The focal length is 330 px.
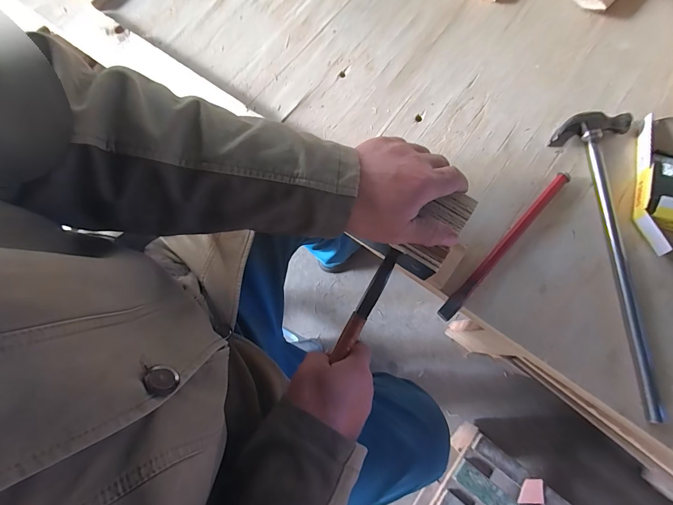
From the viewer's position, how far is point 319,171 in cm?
28.4

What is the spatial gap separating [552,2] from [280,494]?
0.741 metres

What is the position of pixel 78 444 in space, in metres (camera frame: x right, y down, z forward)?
(-0.128, 0.095, 0.165)

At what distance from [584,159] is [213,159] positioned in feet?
1.515

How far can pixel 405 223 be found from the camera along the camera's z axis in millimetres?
304

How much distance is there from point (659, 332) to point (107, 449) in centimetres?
53.4

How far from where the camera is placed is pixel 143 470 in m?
0.187

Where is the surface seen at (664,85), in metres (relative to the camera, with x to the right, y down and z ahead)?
(0.466, -0.237, 0.474)

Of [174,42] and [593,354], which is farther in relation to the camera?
[174,42]

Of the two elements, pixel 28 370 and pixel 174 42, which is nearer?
pixel 28 370

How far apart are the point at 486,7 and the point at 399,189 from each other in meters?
0.427

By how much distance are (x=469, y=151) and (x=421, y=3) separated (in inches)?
10.56

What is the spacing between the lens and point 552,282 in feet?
1.318

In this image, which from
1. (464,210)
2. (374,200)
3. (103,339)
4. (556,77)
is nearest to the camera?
(103,339)

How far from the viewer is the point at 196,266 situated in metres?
0.408

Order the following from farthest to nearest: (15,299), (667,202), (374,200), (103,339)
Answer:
1. (667,202)
2. (374,200)
3. (103,339)
4. (15,299)

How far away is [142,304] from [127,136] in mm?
124

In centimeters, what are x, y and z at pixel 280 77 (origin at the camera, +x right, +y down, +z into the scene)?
(-8.1, -25.2, 48.0)

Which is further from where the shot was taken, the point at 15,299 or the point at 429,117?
the point at 429,117

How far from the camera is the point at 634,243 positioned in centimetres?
40.7

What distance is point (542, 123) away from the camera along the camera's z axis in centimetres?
45.5

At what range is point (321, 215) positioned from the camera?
0.980 ft

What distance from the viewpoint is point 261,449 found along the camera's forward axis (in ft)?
0.946
